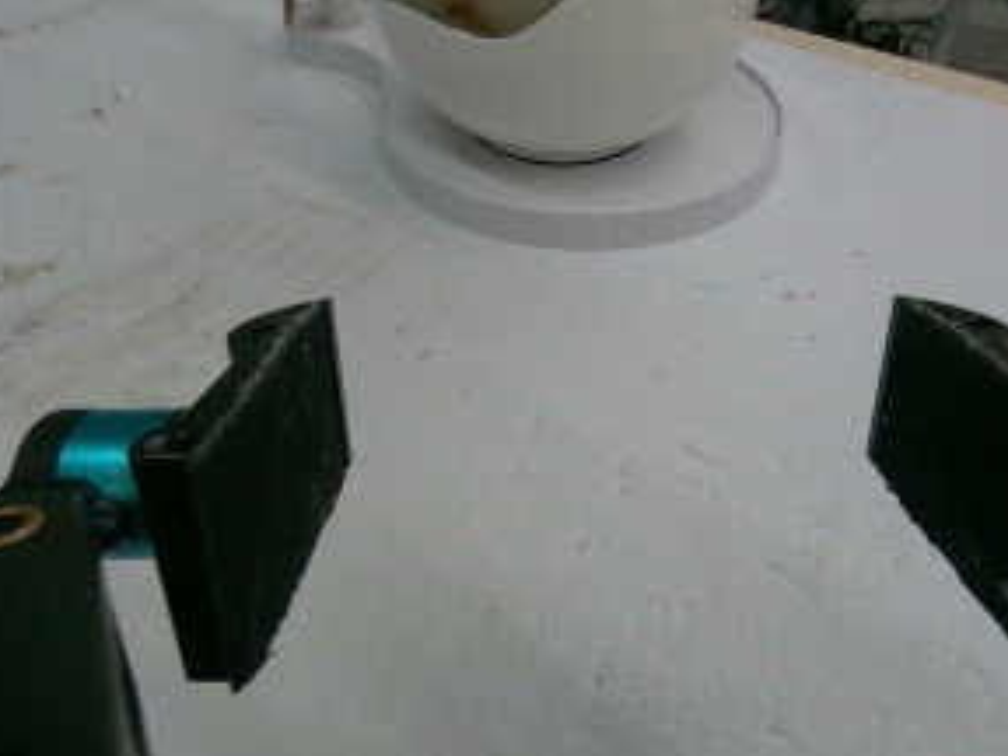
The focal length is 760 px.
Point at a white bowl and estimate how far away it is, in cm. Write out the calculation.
Location: (568, 89)
Edge pixels: (413, 82), (741, 52)
Span in the image = sqrt((741 - 413)^2 + (82 - 52)^2) = 329 px
Actual span: about 11.1 cm
Depth = focal length * actual span / span in the image = 760 * 11.1 / 329 = 25.6 cm
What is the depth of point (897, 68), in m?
0.387
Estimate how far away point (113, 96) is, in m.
0.346
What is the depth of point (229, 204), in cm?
28.6
